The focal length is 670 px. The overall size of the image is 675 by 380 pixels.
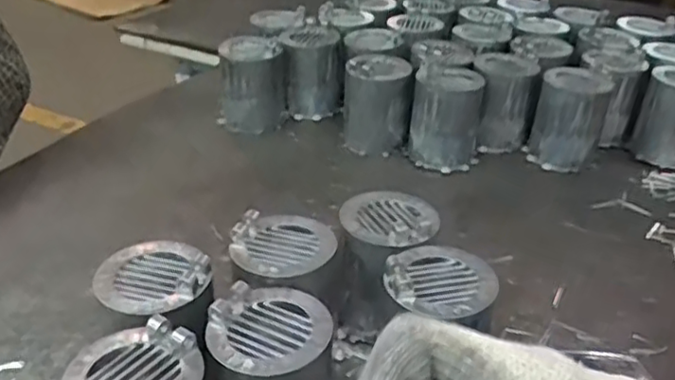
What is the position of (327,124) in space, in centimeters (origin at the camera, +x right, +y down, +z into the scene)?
(-1.6, -10.1, 103.8)

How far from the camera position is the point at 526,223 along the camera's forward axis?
779mm

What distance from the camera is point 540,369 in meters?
0.22

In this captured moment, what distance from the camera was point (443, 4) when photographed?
46.93 inches

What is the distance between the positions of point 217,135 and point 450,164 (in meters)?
0.35

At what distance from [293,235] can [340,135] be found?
0.44 meters

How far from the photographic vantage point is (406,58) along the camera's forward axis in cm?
95.0

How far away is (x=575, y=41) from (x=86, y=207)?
75.2cm

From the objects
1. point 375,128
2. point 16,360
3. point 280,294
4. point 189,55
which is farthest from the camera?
point 189,55

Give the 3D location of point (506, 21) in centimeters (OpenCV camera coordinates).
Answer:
(26.9, -26.9, 107.1)

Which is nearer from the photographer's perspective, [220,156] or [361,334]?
[361,334]

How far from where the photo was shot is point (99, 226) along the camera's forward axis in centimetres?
77.1

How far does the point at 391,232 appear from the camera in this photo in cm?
57.1

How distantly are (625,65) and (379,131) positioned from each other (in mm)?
360

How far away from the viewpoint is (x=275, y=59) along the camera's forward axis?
38.12 inches

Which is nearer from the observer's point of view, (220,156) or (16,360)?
(16,360)

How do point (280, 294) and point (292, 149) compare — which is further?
point (292, 149)

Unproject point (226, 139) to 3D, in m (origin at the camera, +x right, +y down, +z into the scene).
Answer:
(-0.162, -0.073, 0.988)

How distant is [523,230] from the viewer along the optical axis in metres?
0.75

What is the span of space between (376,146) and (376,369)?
717mm

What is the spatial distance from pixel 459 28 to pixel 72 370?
0.83 meters

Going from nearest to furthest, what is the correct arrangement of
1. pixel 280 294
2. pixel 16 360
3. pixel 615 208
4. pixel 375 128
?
pixel 280 294, pixel 16 360, pixel 615 208, pixel 375 128

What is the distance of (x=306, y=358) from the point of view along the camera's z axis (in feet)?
1.48
